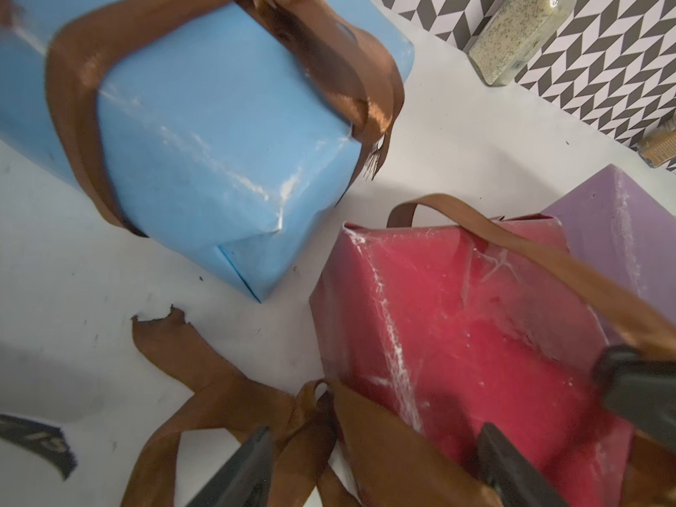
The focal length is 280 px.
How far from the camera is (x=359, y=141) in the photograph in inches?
4.66

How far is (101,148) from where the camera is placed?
3.82 inches

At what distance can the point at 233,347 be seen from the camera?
0.467 ft

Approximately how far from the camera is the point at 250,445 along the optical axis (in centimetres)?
8.1

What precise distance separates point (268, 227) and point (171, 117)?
1.62 inches

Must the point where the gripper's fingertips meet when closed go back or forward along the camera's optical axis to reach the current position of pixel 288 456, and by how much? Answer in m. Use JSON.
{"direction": "forward", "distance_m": 0.029}

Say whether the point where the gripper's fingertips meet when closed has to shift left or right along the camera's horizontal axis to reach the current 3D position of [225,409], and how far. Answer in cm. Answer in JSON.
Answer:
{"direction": "left", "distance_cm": 5.5}

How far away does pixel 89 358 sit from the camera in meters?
0.123

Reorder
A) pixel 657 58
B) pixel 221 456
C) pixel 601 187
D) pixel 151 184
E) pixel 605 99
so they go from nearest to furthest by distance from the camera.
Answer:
pixel 151 184 < pixel 221 456 < pixel 601 187 < pixel 657 58 < pixel 605 99

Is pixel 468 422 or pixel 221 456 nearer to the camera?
pixel 468 422

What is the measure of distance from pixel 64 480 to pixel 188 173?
0.117 metres

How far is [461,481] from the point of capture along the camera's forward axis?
0.070 metres

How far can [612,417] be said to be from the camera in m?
0.099

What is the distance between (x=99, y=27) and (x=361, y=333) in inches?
4.57

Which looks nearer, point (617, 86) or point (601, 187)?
point (601, 187)

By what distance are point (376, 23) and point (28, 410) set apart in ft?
0.701

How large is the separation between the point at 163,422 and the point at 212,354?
3.1cm

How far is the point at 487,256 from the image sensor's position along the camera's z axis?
0.115m

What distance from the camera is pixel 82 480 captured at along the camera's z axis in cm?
10.9

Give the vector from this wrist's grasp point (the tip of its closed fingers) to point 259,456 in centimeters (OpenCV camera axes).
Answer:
(-2.7, 0.0, -1.3)

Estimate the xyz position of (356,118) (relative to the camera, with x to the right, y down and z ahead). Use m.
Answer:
(0.008, -0.048, 0.110)

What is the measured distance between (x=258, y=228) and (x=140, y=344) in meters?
0.083

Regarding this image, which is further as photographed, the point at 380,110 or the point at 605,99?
the point at 605,99

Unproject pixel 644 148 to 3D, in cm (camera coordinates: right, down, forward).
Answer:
(53.6, -17.3, 47.3)

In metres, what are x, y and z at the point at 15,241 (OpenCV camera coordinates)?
(-0.138, -0.004, 0.129)

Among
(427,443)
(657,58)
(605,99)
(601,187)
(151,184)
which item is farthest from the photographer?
(605,99)

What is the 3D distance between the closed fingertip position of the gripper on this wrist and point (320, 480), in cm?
6.2
